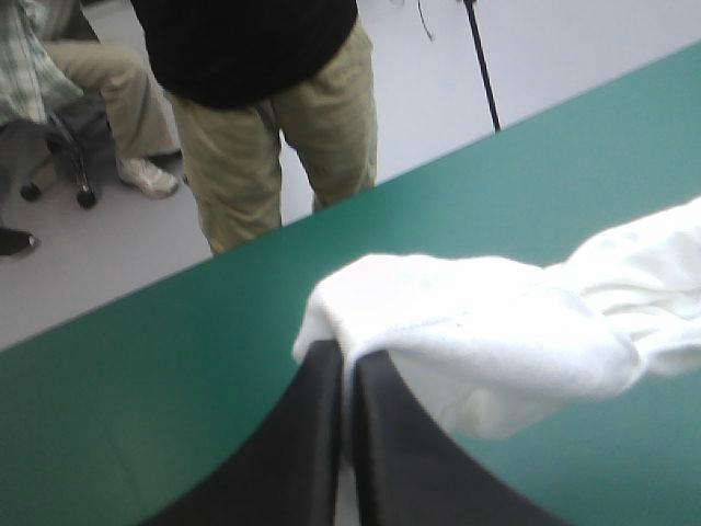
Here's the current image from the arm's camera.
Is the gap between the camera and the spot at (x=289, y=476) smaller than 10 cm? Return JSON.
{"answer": true}
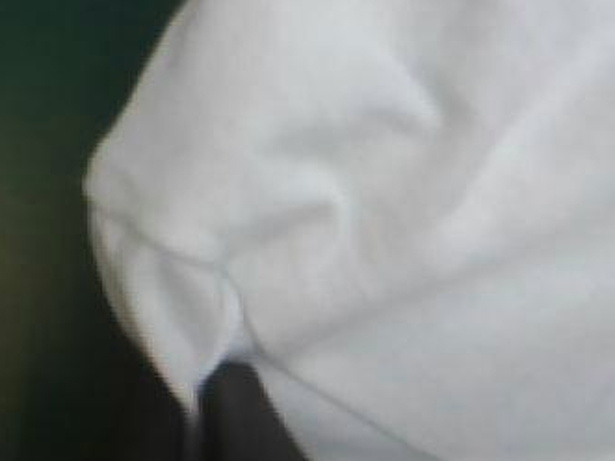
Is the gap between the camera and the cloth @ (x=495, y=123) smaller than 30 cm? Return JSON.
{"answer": true}
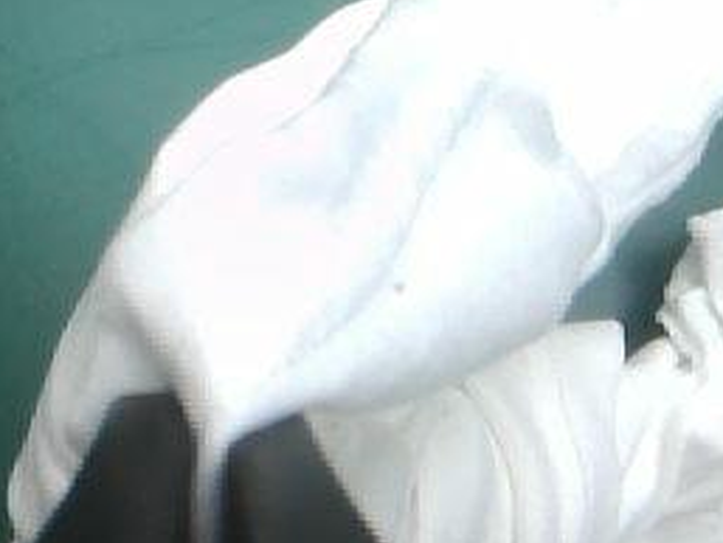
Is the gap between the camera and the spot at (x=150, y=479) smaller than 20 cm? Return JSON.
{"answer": true}
